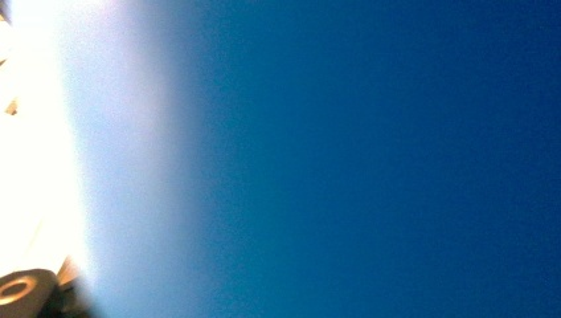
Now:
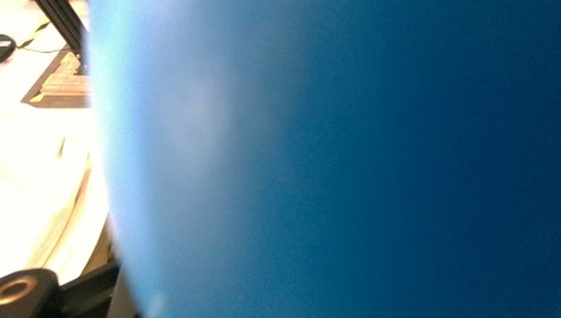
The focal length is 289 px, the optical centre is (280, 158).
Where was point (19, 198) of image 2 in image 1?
out of view
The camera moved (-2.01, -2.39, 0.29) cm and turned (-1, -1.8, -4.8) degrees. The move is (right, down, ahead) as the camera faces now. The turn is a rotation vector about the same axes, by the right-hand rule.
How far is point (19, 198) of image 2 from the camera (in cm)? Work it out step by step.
Match in image 1: out of view, so can't triangulate
Depth ~ 28.0 cm
